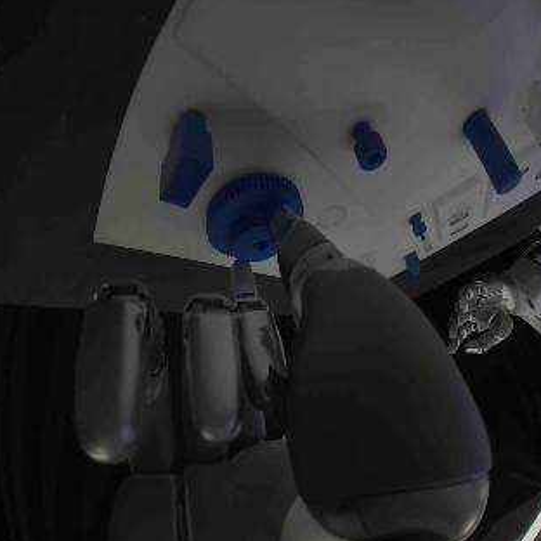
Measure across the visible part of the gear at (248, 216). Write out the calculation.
Real size ≈ 5.4 cm
Endpoints: (223, 252), (279, 175)
Size in pixels = √((279 − 223)² + (252 − 175)²) = 95 px
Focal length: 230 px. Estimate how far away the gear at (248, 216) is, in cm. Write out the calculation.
Distance = focal length × real size ÷ size in pixels = 230 × 5.4 ÷ 95 = 13.1 cm
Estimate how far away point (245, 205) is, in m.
0.125
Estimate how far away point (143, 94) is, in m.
0.062
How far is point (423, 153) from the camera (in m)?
0.117
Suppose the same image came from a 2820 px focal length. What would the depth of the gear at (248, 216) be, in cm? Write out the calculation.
Distance = focal length × real size ÷ size in pixels = 2820 × 5.4 ÷ 95 = 160.3 cm
